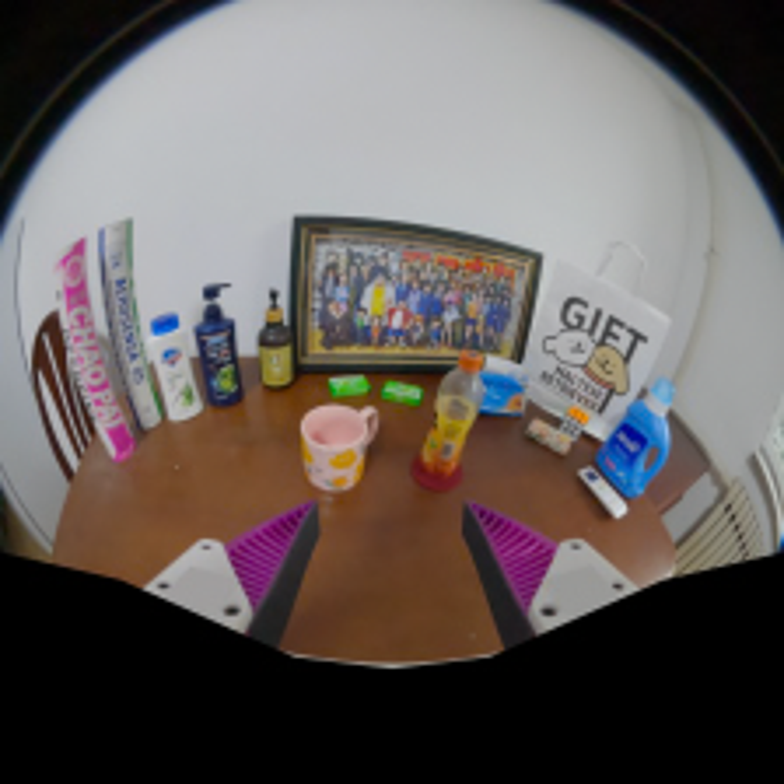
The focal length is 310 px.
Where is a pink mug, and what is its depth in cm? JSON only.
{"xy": [330, 470], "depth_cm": 40.8}
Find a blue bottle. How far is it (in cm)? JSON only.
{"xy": [621, 460], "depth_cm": 48.5}
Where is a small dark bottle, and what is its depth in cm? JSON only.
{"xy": [274, 355], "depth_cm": 56.7}
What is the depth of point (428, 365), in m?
0.755
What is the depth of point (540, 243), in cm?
72.4
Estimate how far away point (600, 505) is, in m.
0.452
